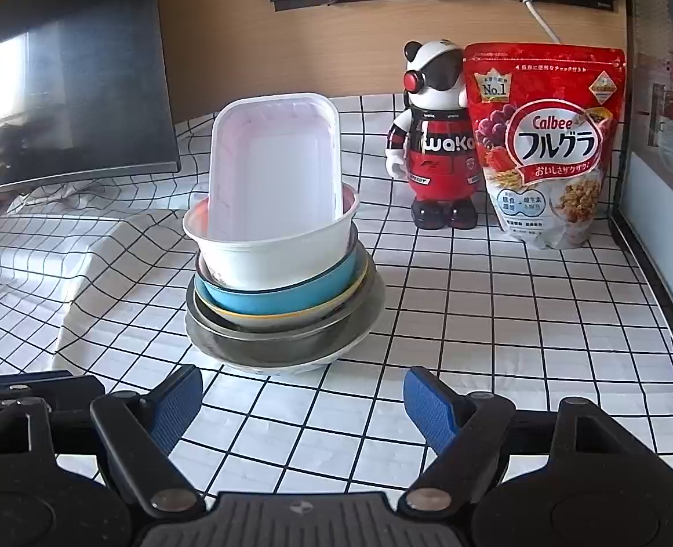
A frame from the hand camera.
- Locate the monitor and estimate the distance from the camera (centimeters). Write "none" for anything that's not in the picture.
= (58, 64), 56.7 centimeters
- Locate the red cereal bag and estimate the distance from the camera (centimeters). Write "none" for anything that's not in the picture.
= (548, 145), 45.5 centimeters
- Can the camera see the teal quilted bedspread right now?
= No
- What is the true 3D distance from the point at (172, 412) to the point at (470, 456) (centimeters)? Digits only.
= 7.6
